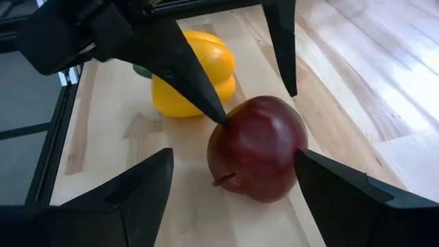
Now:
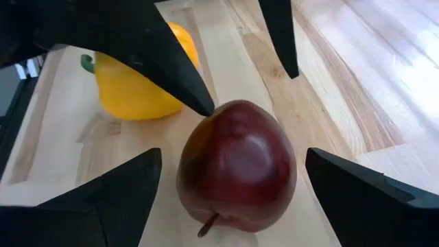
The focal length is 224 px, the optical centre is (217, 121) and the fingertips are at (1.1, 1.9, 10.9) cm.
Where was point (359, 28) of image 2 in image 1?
[361, 39]
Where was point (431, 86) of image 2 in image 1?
[430, 88]
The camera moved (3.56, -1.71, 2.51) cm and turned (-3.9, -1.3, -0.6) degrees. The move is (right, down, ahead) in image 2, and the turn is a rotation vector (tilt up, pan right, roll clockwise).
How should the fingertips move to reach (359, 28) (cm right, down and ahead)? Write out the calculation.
In image 1: (361, 39)
Lens distortion: small, but there's too little parallax to triangulate reliably
Estimated depth ≈ 24.5 cm
Right of the camera ≈ 15.7 cm
Down from the camera ≈ -10.4 cm
Offset = (right, down, depth) - fingertips = (15.7, -10.4, 24.5) - (1.1, 1.9, 10.9) = (14.6, -12.3, 13.6) cm
Is that point where the fingertips would close? no
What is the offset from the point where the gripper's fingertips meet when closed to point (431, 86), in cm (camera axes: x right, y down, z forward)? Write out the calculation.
In image 1: (430, 88)
Lens distortion: small
Corrected for the turn = (430, 88) rotated by (3.9, 1.3, 0.6) degrees = (443, 74)
Parallax in x = 443 - 431 = 12 px
Pixels from centre = 443 - 217 = 226 px
Depth = (focal length * move right - pixels from centre * move ahead) / parallax = (224 * 3.56 - 226 * 2.51) / 12 = (797.44 - 567.26) / 12 = 230.18 / 12 = 19.2 cm
Right of the camera ≈ 18.6 cm
Down from the camera ≈ -3.0 cm
Offset = (right, down, depth) - fingertips = (18.6, -3.0, 19.2) - (1.1, 1.9, 10.9) = (17.5, -4.9, 8.3) cm
Is that point where the fingertips would close? no
